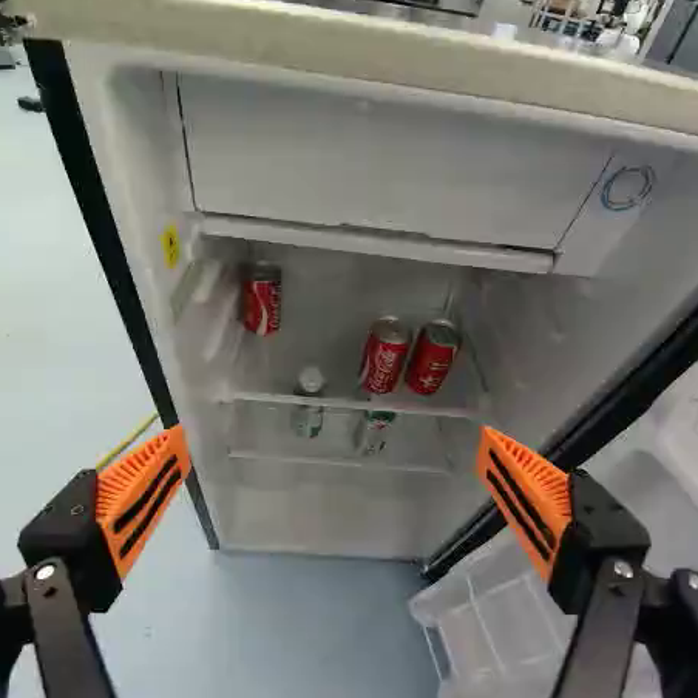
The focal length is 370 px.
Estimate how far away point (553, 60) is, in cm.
17.7
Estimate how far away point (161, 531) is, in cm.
73.8
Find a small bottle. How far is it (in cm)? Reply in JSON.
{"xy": [306, 416], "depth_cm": 63.3}
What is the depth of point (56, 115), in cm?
19.3
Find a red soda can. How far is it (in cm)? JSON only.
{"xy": [261, 277], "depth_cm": 52.8}
